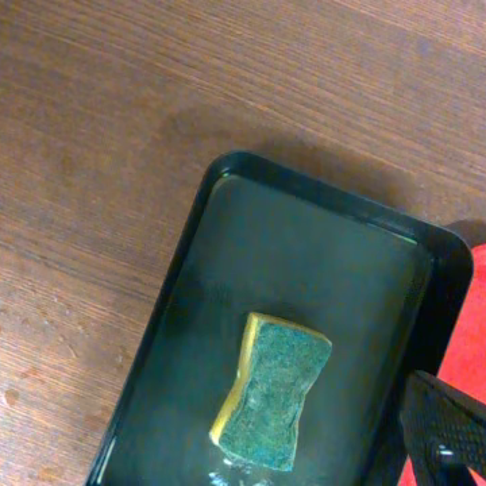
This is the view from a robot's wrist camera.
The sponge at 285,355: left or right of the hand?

Right.

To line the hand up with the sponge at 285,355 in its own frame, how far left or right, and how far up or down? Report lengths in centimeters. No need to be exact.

7 centimeters to the right, 13 centimeters down.

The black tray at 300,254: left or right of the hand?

Right.

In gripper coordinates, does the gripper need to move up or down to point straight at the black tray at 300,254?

Down.

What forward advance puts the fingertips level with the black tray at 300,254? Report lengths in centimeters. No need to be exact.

22 centimeters.

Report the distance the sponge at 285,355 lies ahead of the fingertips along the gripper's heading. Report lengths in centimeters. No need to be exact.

16 centimeters.

